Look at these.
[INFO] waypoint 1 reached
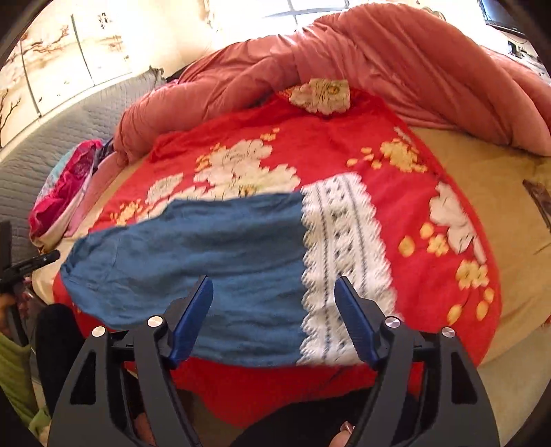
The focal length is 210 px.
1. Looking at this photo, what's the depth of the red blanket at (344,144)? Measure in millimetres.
It's 325 millimeters away.
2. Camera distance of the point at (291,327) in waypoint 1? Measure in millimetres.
146 millimeters.
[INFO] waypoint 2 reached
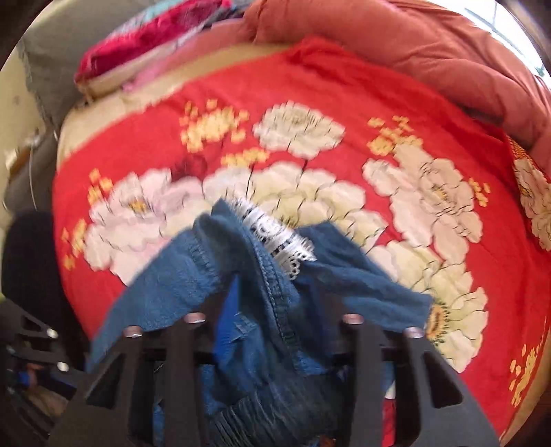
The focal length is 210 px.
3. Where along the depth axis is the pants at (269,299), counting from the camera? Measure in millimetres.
Roughly 102 millimeters.
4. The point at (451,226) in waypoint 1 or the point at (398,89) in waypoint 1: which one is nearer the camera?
It looks like the point at (451,226) in waypoint 1 is nearer.
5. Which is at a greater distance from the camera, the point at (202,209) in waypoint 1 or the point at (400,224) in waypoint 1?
My answer is the point at (202,209) in waypoint 1.
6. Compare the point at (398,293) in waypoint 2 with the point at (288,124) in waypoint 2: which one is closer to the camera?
Going with the point at (398,293) in waypoint 2.
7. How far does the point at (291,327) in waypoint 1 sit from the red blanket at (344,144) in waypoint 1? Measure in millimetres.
Best guess: 300 millimeters.
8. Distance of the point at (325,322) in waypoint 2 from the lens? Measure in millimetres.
It's roughly 77 millimeters from the lens.
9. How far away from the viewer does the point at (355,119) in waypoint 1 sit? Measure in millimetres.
Around 389 millimeters.
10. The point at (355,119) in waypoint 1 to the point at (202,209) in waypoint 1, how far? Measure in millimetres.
Around 361 millimeters, point to point.
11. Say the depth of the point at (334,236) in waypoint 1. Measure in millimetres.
185 millimeters, roughly.
